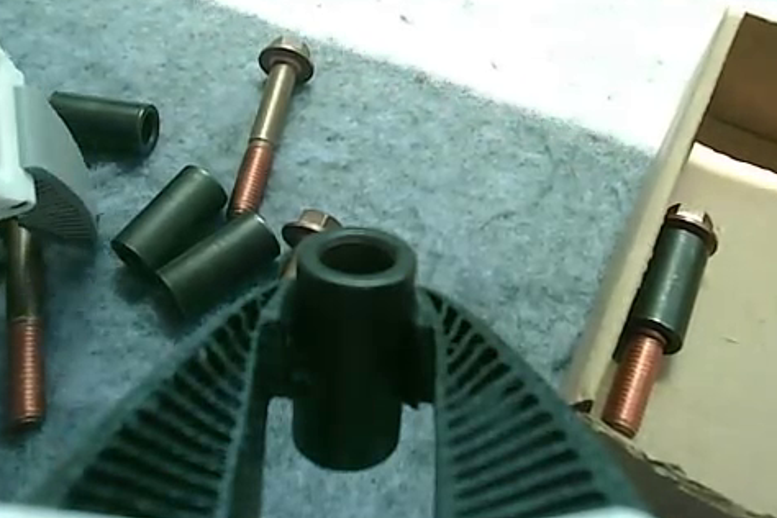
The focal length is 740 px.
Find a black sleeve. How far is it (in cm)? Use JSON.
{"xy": [353, 384], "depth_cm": 11.6}
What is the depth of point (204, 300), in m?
0.217
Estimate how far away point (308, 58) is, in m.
0.273
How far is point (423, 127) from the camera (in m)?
0.271
